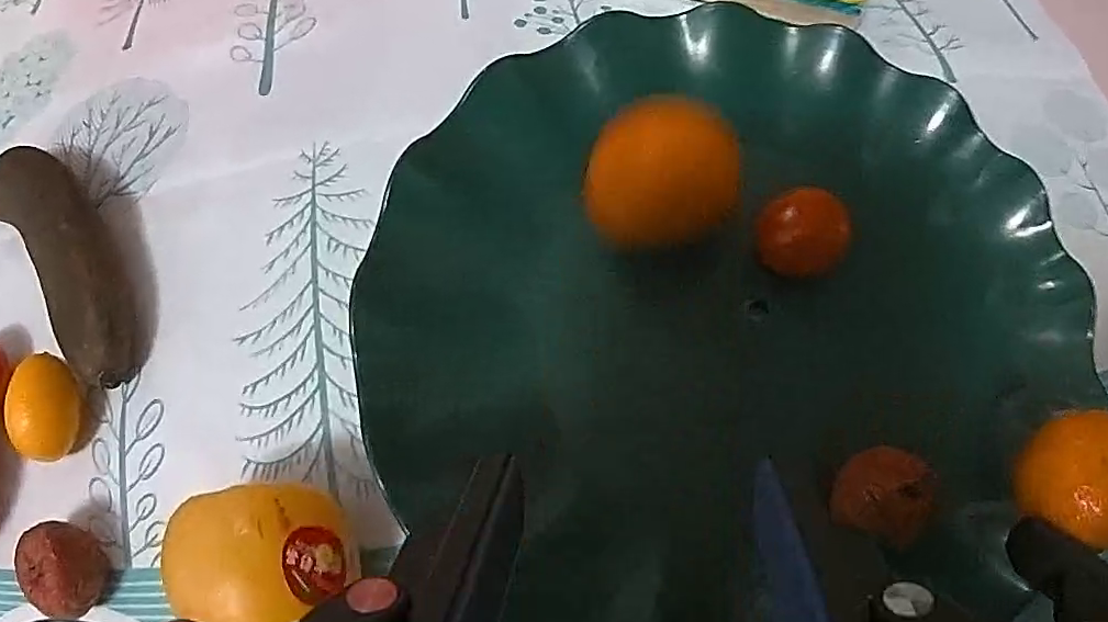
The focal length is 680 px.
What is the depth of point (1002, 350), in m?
0.207
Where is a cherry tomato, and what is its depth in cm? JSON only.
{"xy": [802, 229], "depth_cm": 19.7}
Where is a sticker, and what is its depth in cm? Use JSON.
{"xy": [315, 563], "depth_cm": 13.7}
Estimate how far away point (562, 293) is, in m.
0.206
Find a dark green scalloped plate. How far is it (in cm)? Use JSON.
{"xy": [525, 271], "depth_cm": 20.7}
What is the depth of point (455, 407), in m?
0.178
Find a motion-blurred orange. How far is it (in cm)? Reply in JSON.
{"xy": [662, 172], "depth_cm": 18.1}
